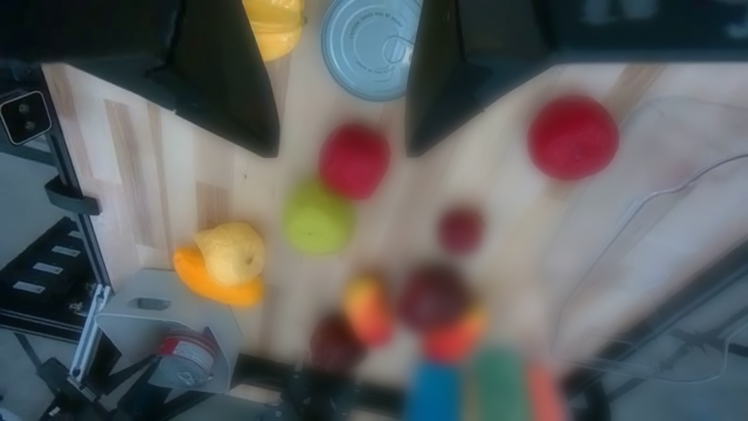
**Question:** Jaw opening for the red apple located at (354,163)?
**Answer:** Roughly 2.5 inches.

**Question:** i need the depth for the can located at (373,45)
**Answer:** 11.3 inches.

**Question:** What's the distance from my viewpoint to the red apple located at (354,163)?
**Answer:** It's 12.7 inches away.

